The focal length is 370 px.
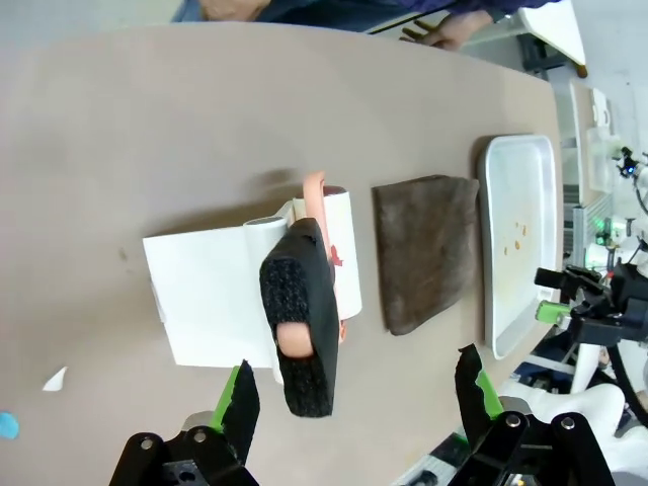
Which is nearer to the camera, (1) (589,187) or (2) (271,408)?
(2) (271,408)

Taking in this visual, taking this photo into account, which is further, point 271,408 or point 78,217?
point 271,408

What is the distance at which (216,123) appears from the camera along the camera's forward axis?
26.6cm

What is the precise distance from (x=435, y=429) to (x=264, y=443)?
1.034ft

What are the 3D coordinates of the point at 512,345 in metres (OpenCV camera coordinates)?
(0.332, 0.172, 0.577)

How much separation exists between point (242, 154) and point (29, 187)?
0.166 m

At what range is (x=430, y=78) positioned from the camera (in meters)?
0.412

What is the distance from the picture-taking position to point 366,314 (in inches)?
15.10

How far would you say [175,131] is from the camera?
248 millimetres

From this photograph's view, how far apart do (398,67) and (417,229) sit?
187mm

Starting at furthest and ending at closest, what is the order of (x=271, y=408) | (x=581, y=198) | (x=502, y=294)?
(x=581, y=198) > (x=502, y=294) > (x=271, y=408)

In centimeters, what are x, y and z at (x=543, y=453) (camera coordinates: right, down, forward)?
(5.9, 5.5, 7.6)

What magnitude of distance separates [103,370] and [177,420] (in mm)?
78

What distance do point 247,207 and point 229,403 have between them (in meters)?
0.204

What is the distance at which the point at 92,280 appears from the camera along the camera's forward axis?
0.732ft

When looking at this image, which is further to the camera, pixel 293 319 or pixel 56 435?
pixel 56 435

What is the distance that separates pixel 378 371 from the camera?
0.407 meters

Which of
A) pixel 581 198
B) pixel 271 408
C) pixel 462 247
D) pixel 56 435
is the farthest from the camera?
pixel 581 198

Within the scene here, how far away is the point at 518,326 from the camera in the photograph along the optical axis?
24.52 inches

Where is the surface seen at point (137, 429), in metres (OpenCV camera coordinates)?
(-0.153, 0.148, 0.248)

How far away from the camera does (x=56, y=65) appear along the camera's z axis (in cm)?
18.5

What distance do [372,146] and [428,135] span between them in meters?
0.098

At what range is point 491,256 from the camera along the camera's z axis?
487mm
